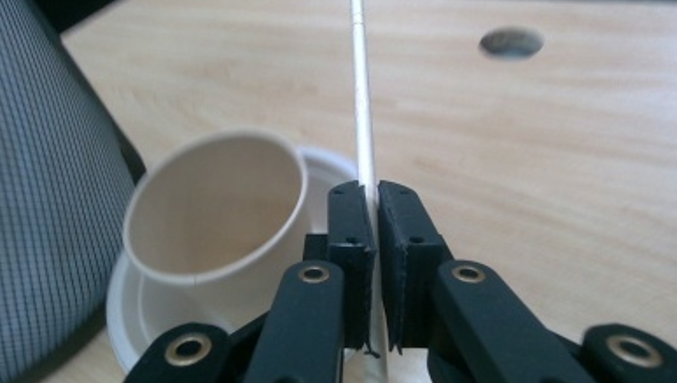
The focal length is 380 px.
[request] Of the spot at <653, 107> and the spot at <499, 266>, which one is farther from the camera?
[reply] The spot at <653, 107>
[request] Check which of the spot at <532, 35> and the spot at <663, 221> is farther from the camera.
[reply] The spot at <532, 35>
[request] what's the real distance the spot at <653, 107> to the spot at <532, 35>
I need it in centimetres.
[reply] 11.6 cm
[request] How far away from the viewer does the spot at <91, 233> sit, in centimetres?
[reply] 19.8 cm
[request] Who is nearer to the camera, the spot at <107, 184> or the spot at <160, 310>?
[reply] The spot at <160, 310>
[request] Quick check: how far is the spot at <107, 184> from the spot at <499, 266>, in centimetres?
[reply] 21.7 cm
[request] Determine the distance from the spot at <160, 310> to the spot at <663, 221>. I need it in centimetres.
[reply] 25.5 cm
